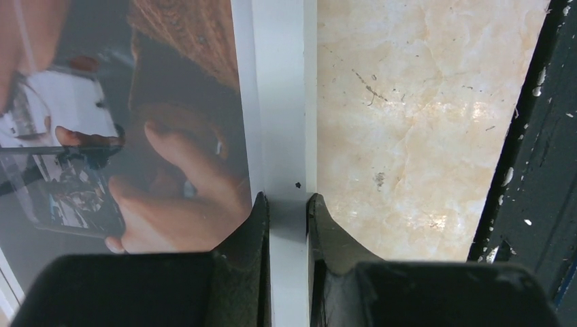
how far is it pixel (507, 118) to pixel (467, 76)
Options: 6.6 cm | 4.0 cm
4.0 cm
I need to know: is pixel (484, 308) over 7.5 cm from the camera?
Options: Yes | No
No
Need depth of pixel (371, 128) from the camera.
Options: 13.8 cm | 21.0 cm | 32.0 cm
21.0 cm
